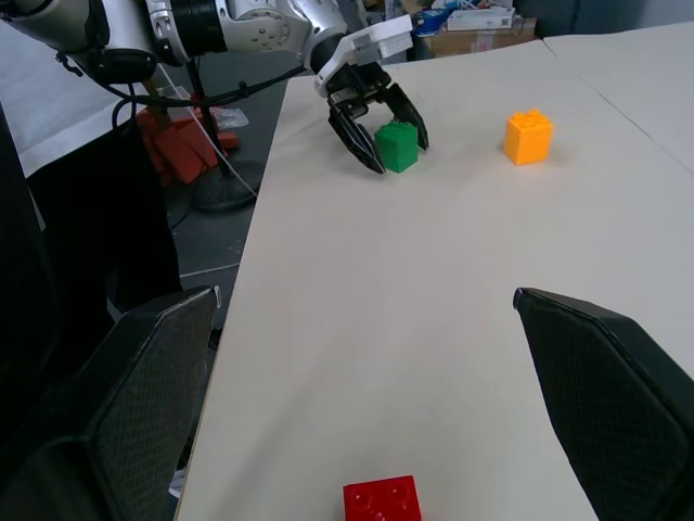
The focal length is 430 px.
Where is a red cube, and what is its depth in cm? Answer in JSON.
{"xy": [383, 502], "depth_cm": 18.1}
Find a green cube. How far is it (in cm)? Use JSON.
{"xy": [396, 145], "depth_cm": 40.7}
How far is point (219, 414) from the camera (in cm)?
25.4
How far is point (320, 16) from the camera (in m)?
0.397
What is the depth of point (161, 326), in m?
0.072
